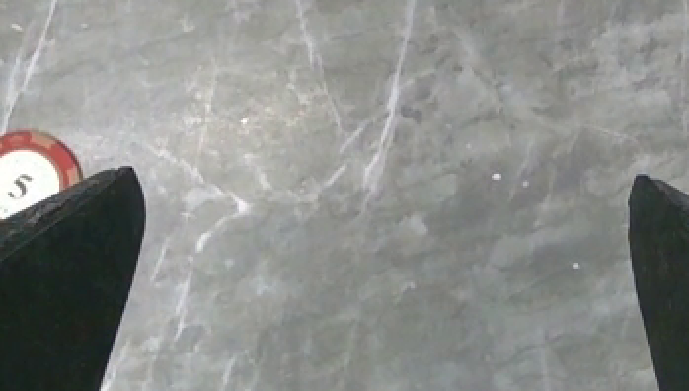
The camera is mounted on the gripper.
[INFO] measured depth of point (x=389, y=149): 12.4in
[INFO] point (x=415, y=192) depth value: 12.5in
[INFO] point (x=571, y=180) depth value: 12.5in
[INFO] point (x=259, y=305) range from camera: 12.6in
[INFO] point (x=409, y=249) distance to camera: 12.5in
[INFO] point (x=636, y=12) depth value: 12.3in
